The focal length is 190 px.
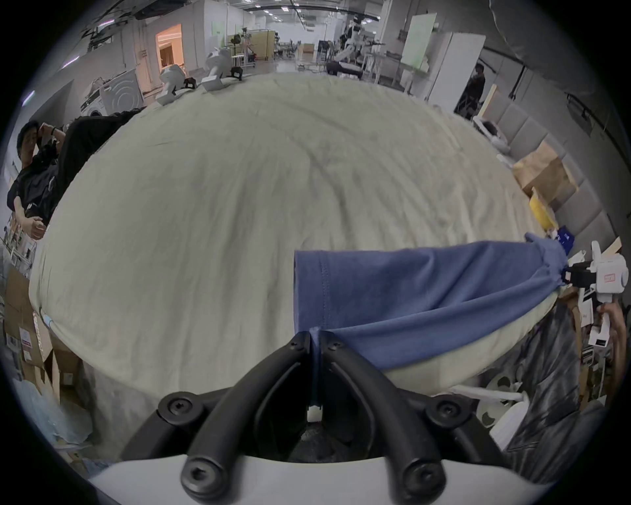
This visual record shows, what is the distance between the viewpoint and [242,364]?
0.387 ft

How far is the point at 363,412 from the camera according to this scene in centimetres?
4.9

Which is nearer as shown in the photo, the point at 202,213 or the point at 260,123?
the point at 202,213

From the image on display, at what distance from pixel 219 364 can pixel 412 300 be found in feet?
0.561

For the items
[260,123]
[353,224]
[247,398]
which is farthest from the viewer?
[260,123]

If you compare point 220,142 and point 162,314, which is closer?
point 162,314

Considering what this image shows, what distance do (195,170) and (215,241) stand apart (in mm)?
136

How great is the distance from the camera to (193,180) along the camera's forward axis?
19.7 cm

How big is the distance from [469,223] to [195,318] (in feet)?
1.258

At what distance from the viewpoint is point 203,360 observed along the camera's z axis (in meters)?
0.113

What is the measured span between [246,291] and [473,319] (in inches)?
8.63

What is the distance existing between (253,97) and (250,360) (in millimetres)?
599

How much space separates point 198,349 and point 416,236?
25.4cm

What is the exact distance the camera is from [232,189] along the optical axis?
0.193 metres

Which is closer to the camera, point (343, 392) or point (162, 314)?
point (343, 392)

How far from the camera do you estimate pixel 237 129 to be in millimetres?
276

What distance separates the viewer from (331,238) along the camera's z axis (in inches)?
7.31

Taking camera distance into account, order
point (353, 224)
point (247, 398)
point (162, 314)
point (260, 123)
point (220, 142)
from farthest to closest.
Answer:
point (260, 123) > point (220, 142) > point (353, 224) > point (162, 314) > point (247, 398)

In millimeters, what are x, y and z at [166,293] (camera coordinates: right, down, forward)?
(-133, 35, 129)

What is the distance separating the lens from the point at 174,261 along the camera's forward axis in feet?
0.471

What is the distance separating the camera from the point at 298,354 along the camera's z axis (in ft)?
0.270

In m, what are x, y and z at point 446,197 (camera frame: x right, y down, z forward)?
(0.221, -0.094, 0.257)

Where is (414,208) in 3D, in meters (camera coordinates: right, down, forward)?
(0.135, -0.062, 0.228)
